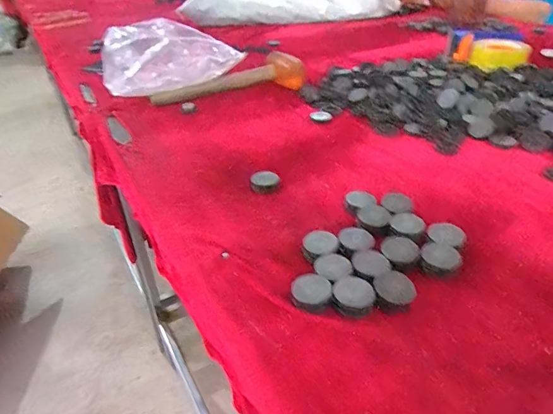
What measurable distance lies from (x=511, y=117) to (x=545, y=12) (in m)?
0.959

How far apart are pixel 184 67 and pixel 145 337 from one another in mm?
798

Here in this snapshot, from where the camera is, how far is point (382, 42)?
1.206 meters

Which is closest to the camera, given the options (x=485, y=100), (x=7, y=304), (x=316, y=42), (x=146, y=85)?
(x=485, y=100)

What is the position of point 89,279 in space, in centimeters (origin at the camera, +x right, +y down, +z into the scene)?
(-66.1, 25.6, 147.3)

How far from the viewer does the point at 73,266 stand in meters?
1.550

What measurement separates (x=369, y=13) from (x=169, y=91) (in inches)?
33.99

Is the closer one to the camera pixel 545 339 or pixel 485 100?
pixel 545 339

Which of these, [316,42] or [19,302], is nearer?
[316,42]

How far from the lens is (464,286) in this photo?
34.3cm

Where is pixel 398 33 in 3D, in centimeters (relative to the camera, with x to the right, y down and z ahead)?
(35.8, -50.7, 121.7)

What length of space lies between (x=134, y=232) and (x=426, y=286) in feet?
2.453

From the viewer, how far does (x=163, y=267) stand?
58.0 centimetres

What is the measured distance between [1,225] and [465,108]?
1.401m

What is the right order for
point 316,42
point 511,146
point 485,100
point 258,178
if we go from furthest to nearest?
point 316,42
point 485,100
point 511,146
point 258,178

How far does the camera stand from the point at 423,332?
12.54 inches

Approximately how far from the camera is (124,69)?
749mm

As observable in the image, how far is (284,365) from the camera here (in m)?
0.326

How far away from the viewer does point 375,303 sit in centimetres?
33.6

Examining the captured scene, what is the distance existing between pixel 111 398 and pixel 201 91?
83.4 cm

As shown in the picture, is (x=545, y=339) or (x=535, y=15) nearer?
(x=545, y=339)

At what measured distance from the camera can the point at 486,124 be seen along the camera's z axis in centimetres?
61.3

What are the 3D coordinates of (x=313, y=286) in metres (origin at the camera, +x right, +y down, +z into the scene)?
(0.031, 0.067, 0.351)
